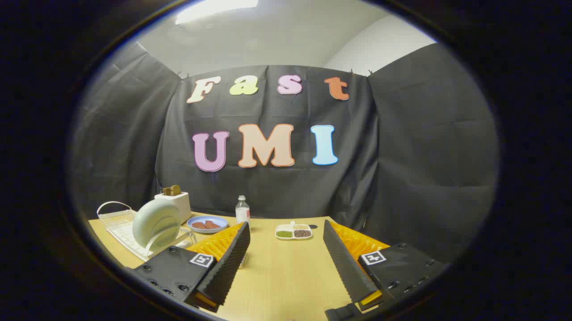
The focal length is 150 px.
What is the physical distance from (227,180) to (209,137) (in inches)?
15.28

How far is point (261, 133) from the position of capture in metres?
0.949

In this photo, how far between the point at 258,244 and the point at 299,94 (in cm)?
111.5

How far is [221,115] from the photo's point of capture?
94.1cm

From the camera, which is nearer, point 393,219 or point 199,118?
point 393,219

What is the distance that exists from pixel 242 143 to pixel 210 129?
0.978 feet

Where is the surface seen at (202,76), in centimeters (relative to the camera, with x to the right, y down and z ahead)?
(-84.2, -98.4, 93.6)

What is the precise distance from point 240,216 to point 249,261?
0.805 ft

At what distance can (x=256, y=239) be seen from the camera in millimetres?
514

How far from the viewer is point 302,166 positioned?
3.086 feet

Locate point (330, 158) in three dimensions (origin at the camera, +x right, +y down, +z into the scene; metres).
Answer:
(0.266, -0.055, 0.939)

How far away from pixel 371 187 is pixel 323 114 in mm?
693

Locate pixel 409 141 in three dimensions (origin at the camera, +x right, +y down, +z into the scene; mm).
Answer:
(743, -179, 675)

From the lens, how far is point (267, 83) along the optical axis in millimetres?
977

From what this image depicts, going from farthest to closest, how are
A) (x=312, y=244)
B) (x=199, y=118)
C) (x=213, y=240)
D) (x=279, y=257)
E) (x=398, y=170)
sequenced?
1. (x=199, y=118)
2. (x=398, y=170)
3. (x=312, y=244)
4. (x=279, y=257)
5. (x=213, y=240)

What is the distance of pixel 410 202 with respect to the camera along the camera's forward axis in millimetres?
613

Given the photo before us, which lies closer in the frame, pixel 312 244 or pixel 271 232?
pixel 312 244

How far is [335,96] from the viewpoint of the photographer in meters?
1.004

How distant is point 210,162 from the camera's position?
0.932 meters

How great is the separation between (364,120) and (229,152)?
101.5 centimetres

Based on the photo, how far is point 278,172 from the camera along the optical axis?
936 mm

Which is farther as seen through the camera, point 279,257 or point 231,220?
point 231,220

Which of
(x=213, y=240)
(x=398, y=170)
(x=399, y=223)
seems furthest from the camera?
(x=398, y=170)
